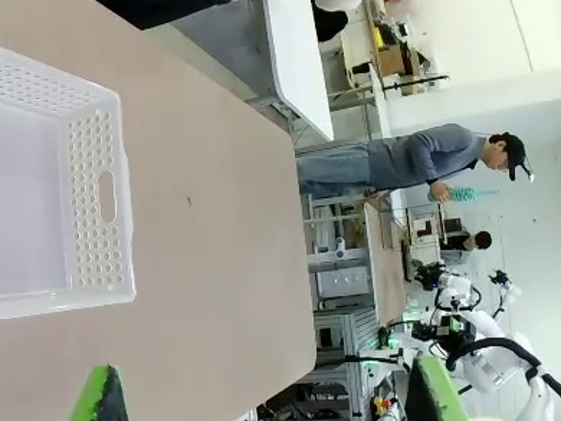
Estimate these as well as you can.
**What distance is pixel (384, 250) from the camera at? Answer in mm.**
2826 millimeters

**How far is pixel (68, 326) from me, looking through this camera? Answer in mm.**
486 millimeters

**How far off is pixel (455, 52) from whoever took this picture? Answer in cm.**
399.3 centimeters

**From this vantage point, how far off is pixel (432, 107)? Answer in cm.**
410.9 centimeters

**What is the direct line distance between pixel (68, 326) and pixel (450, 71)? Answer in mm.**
4078 millimeters

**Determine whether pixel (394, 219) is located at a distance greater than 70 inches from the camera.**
yes

